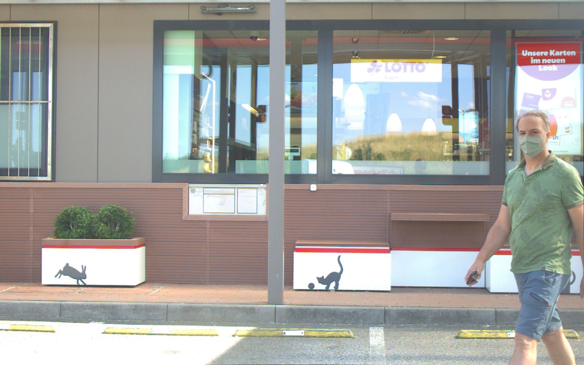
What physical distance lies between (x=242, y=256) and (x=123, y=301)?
175 cm

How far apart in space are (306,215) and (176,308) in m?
2.19

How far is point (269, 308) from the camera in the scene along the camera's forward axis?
9.65 metres

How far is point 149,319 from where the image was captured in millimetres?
9628

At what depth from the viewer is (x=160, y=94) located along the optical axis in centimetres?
1144

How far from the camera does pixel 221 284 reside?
11.3m

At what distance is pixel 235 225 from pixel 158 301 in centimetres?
163

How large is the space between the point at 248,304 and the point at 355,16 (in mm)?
3390

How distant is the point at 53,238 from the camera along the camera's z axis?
11443mm

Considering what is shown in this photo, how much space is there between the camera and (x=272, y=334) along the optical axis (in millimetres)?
8848

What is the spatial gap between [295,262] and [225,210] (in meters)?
0.95

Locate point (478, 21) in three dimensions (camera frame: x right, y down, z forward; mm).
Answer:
(2012, -1668, 11136)

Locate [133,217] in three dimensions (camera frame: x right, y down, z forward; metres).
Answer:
(-1.67, 0.41, 11.13)

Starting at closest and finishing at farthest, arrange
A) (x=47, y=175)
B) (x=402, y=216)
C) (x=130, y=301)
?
1. (x=130, y=301)
2. (x=402, y=216)
3. (x=47, y=175)

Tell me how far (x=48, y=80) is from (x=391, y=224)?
4067 millimetres

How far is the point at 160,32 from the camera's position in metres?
11.4

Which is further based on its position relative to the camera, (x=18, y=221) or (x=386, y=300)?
(x=18, y=221)

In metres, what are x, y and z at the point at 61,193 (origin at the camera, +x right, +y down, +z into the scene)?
(-2.50, 0.16, 11.40)

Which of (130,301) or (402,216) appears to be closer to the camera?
(130,301)

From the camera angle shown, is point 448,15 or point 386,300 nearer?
point 386,300

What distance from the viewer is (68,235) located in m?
11.0

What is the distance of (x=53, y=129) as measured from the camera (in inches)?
449

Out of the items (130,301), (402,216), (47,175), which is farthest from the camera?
(47,175)
